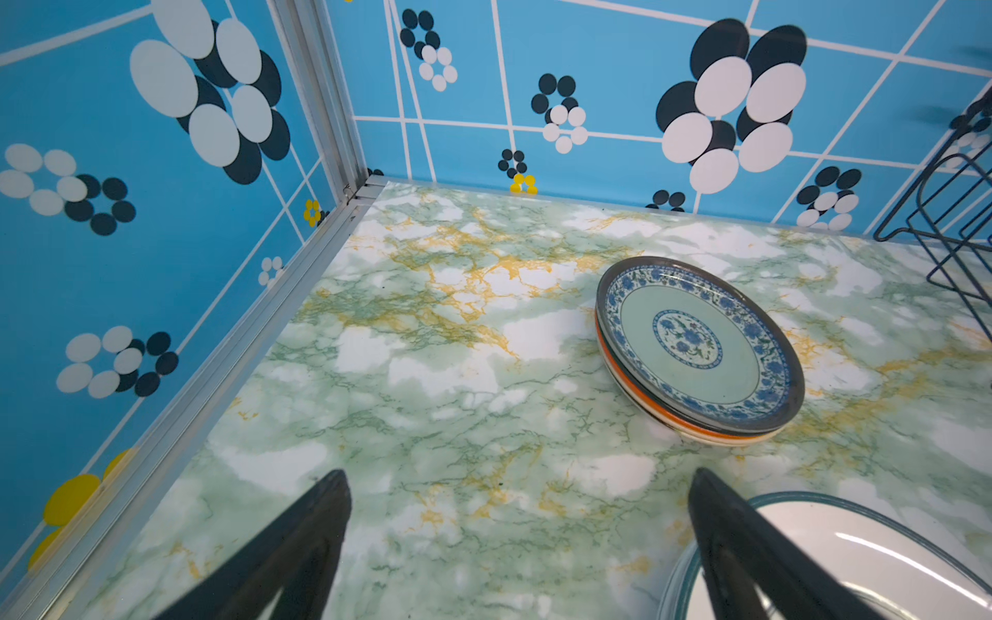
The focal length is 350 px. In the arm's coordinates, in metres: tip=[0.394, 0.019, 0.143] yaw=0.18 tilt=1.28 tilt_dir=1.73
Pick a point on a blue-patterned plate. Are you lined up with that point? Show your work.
Blue-patterned plate: pixel (694, 339)
Spot straight below the gripper: (498, 581)
Gap right in the picture ~ 0.147 m
Gap up in the picture ~ 0.138 m
Picture right, in the arm's axes = (cos(yaw), sin(yaw)) = (cos(0.18), sin(0.18)) = (0.984, 0.179)
Picture up, in the arm's axes = (-sin(yaw), cos(yaw)) = (-0.179, 0.984)
Move = gap right * picture right + gap up * picture up = 0.147 * (0.984, 0.179) + 0.138 * (-0.179, 0.984) = (0.120, 0.162) m
New position = tip + move = (0.394, 0.019) + (0.120, 0.162) = (0.514, 0.181) m
Distance to move = sqrt(0.120**2 + 0.162**2) = 0.202 m
Lined up (within 0.02 m)? 0.202 >= 0.02, so no
